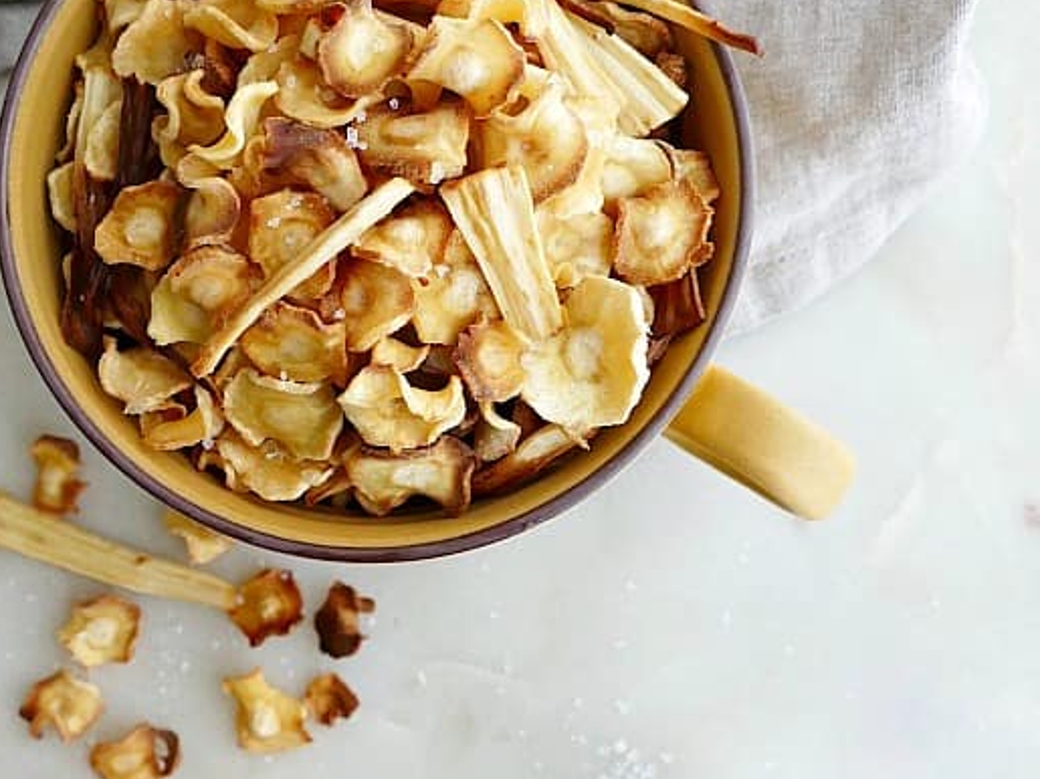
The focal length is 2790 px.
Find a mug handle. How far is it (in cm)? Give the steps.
Pixel: (762, 444)
Edges: (687, 400), (845, 493)
Size in pixels = √((845 - 687)² + (493 - 400)²) = 183 px
Actual size ≈ 2.8 cm
Depth = focal length × actual size / size in pixels = 2790 × 2.8 / 183 = 42.7 cm
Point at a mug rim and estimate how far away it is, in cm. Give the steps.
Pixel: (277, 537)
Edges: (23, 43), (703, 370)
Size in pixels = √((703 - 23)² + (370 - 43)²) = 755 px
Actual size ≈ 11.5 cm
Depth = focal length × actual size / size in pixels = 2790 × 11.5 / 755 = 42.5 cm
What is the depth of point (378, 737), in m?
0.487
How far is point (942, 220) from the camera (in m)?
0.494
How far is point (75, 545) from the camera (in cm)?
48.4
